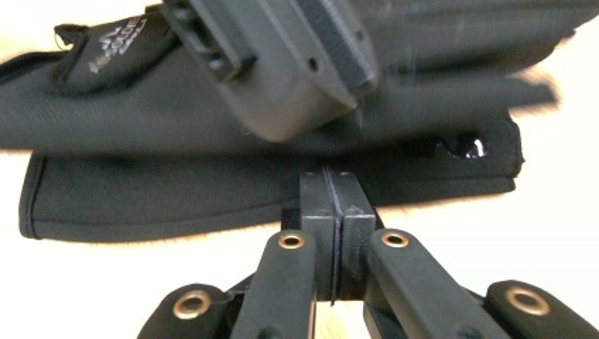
<question>Where along the depth axis is the spot at pixel <544, 325>, counting from the camera?
a) 0.05 meters b) 0.10 meters c) 0.07 meters</question>
<answer>a) 0.05 meters</answer>
<question>What's farther from the viewpoint: the spot at pixel <321, 226> or the spot at pixel <461, 324>?
a) the spot at pixel <321, 226> b) the spot at pixel <461, 324></question>
<answer>a) the spot at pixel <321, 226></answer>
<question>Measure the spot at pixel <544, 325> to the spot at pixel <321, 226>, straight line.
a) 0.04 meters b) 0.12 meters c) 0.07 meters</question>
<answer>a) 0.04 meters</answer>
